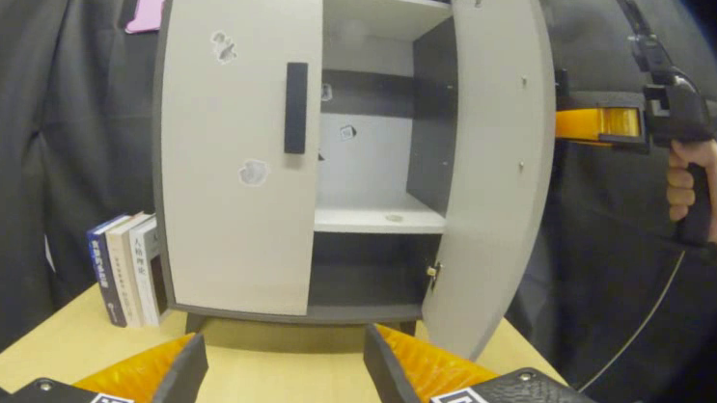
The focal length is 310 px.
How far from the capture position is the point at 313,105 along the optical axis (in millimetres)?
441

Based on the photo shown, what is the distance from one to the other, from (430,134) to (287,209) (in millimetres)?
383

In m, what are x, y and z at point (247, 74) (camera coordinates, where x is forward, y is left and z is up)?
(0.420, 0.164, 0.226)

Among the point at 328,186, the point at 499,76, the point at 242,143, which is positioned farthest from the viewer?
the point at 328,186

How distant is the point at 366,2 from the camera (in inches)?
18.59

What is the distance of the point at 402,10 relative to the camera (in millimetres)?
502

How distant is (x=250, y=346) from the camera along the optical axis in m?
0.58

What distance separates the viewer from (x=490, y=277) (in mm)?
374

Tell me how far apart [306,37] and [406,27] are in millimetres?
314

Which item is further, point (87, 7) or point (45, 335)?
point (87, 7)

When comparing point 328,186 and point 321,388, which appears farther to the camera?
point 328,186

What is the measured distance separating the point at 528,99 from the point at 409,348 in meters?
0.31

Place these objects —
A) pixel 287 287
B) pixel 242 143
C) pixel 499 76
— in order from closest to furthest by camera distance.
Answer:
pixel 499 76 → pixel 242 143 → pixel 287 287

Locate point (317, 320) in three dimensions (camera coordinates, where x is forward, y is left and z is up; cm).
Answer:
(57.9, 7.2, -27.4)

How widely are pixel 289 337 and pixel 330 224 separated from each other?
13.88 inches

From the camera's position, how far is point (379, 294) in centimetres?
69.6

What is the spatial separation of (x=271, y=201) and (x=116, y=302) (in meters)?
0.48

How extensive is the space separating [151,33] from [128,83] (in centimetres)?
22.8

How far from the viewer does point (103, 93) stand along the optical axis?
73.9 centimetres

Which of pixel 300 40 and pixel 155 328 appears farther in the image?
pixel 155 328

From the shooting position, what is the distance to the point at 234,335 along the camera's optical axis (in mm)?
609

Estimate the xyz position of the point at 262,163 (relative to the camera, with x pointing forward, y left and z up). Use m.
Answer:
(0.465, 0.149, 0.068)

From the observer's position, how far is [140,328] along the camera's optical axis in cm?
54.5
